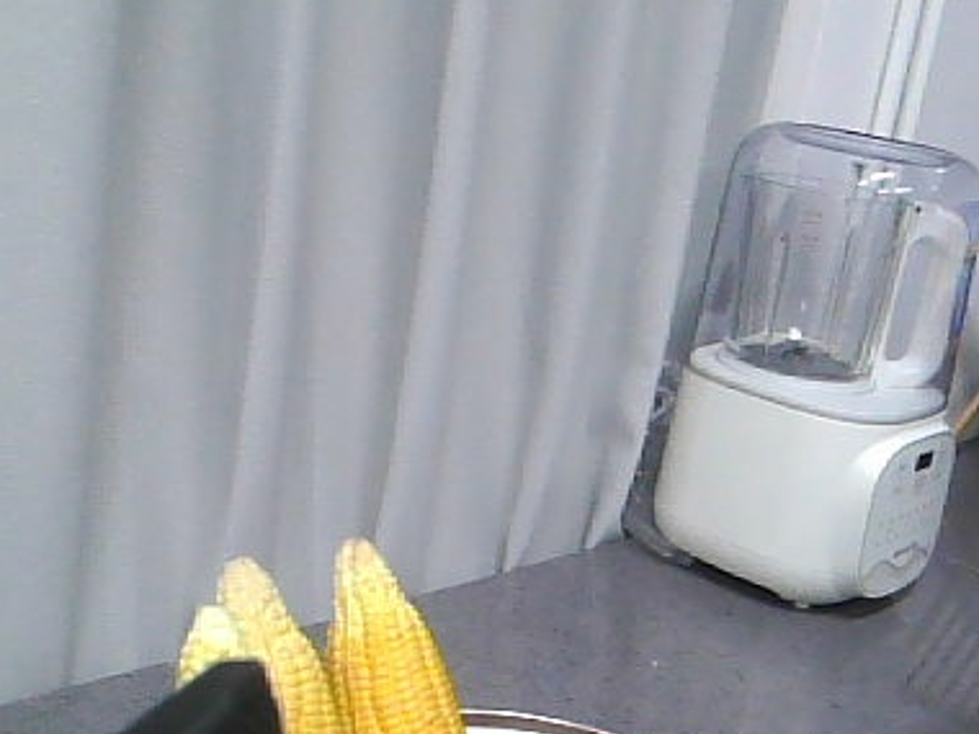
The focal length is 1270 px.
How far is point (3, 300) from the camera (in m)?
0.621
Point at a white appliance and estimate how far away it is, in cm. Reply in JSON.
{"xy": [810, 451], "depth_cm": 95.8}
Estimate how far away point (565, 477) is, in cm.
100.2
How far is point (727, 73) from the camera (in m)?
1.010
